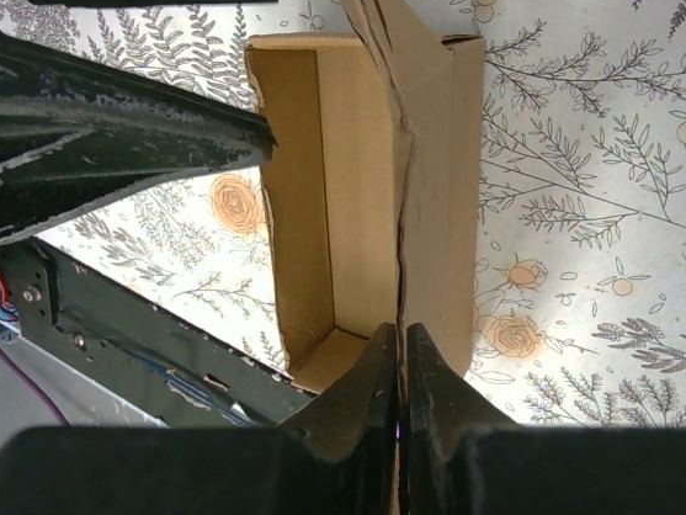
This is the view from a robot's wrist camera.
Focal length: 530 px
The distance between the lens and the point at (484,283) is 28 centimeters.
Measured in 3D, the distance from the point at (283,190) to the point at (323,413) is 21 centimeters.
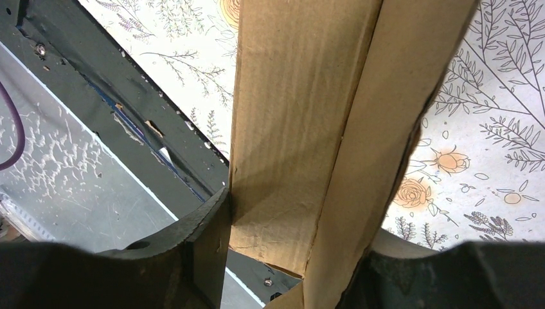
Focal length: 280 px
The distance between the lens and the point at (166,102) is 26 centimeters.
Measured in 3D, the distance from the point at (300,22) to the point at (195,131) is 20 centimeters.
